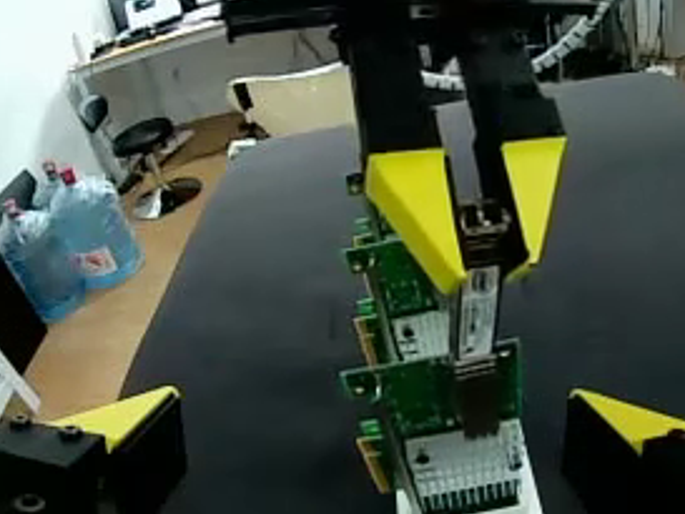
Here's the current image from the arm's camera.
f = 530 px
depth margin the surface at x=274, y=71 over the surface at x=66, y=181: 4 feet
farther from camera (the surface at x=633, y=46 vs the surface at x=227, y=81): the surface at x=227, y=81
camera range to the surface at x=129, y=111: 10 feet
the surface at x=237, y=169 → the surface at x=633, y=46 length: 8 feet
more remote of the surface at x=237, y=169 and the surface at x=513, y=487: the surface at x=237, y=169
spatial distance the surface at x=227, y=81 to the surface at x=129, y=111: 2 feet
